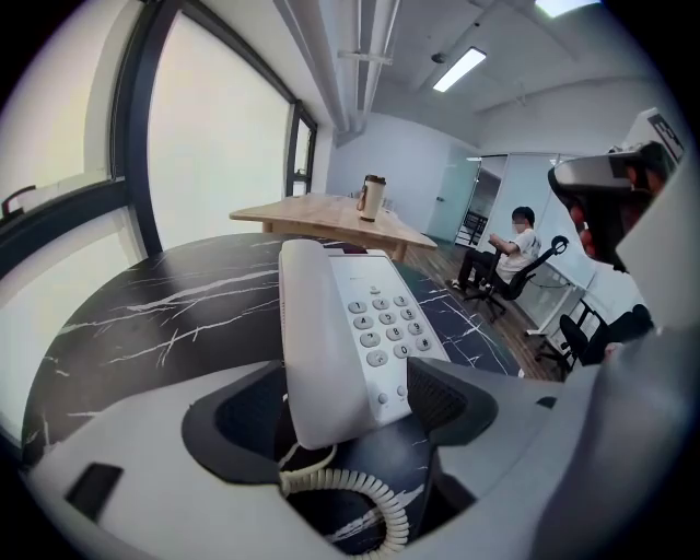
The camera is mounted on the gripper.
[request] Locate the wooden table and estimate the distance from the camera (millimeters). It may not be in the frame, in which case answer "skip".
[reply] (x=327, y=218), 606 mm
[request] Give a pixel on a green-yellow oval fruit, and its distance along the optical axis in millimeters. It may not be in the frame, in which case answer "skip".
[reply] skip
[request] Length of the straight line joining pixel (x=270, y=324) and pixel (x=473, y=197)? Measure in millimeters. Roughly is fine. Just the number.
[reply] 4759
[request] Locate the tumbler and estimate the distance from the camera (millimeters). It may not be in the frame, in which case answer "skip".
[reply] (x=372, y=197), 622 mm
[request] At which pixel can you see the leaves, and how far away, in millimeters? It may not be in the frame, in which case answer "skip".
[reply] skip
